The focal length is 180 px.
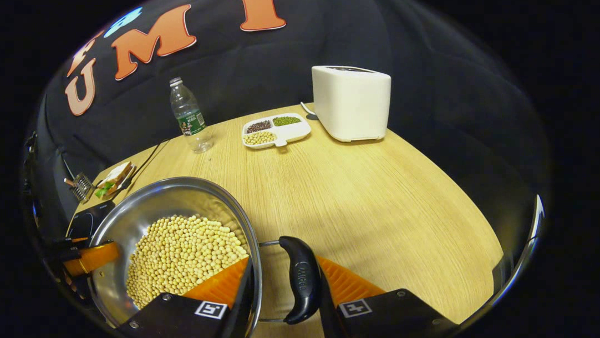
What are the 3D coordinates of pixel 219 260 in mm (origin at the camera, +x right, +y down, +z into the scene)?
(-80, 105, 145)

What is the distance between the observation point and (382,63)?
1.856 feet

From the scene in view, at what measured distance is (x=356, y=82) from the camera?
0.237 metres

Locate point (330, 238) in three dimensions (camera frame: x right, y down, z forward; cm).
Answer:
(3.5, 8.3, 17.6)

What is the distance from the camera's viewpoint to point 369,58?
0.548 meters

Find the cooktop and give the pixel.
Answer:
(89, 222)

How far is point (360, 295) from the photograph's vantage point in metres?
0.071

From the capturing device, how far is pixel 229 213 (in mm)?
156

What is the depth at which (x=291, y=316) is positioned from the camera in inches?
2.72

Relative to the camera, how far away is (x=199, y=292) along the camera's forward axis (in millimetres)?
66

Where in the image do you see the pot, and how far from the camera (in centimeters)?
(169, 197), 18.0 centimeters

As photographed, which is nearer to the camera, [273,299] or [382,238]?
[273,299]

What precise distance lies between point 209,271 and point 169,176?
0.940 feet

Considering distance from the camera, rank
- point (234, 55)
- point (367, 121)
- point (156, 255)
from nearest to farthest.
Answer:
point (156, 255) < point (367, 121) < point (234, 55)

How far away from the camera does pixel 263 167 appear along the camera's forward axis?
296 mm

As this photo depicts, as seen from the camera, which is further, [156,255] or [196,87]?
[196,87]

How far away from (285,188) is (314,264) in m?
0.155

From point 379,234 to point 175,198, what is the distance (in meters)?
0.249

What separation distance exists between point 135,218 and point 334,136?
36.2 centimetres
